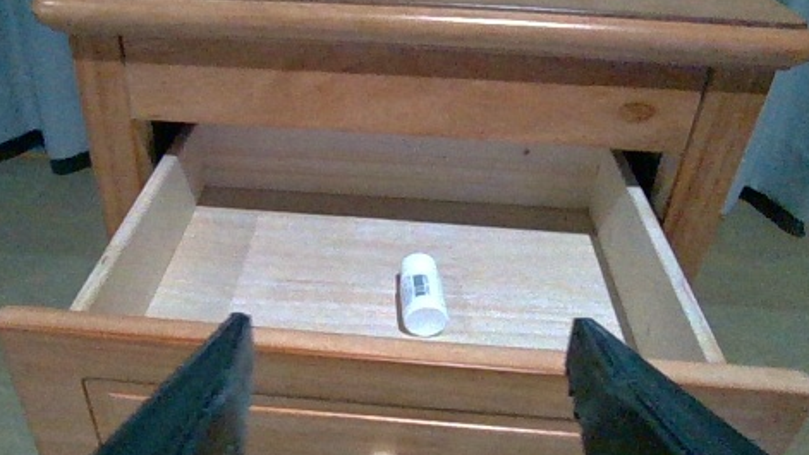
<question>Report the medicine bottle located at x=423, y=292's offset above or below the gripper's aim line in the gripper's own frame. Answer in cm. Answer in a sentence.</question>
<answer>The gripper's vertical error to the medicine bottle located at x=423, y=292, expressed in its own frame, is 20.5 cm down.</answer>
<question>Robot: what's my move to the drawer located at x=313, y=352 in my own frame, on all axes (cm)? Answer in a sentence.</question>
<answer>Move the gripper 2.3 cm to the left, 13.4 cm down and 14.3 cm forward.</answer>
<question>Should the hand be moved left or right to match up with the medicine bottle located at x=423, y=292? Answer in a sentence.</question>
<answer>I'm going with right.</answer>
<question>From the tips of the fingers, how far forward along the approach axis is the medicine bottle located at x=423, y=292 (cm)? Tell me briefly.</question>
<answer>27.6 cm.</answer>
